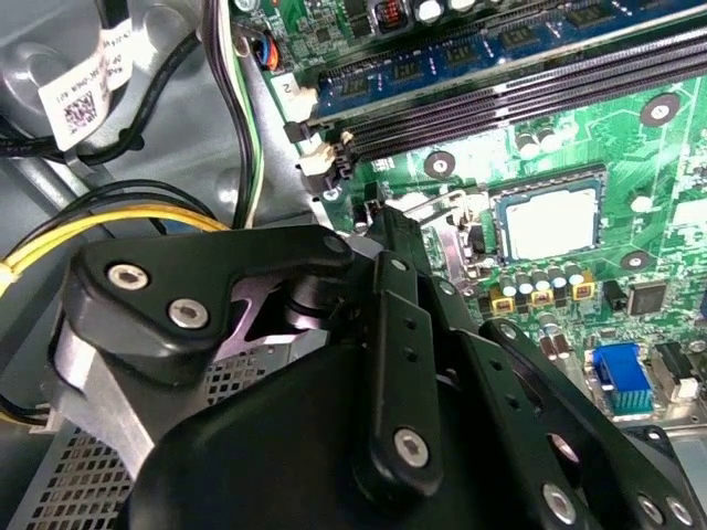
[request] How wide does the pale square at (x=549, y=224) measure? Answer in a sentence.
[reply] To grasp the pale square at (x=549, y=224), the gripper must open about 1.5 inches.
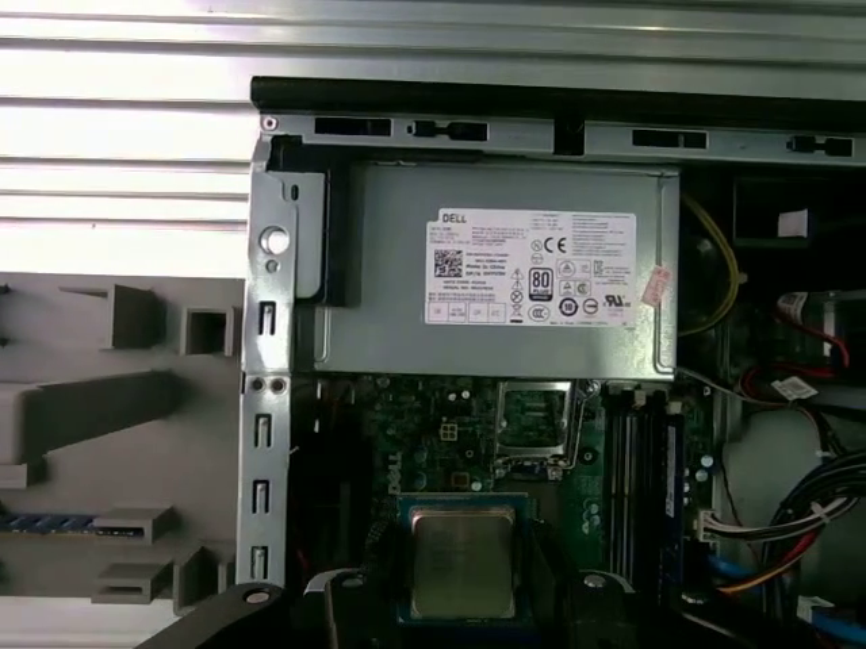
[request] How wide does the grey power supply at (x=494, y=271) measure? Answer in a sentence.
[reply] To grasp the grey power supply at (x=494, y=271), the gripper must open about 4.3 inches.
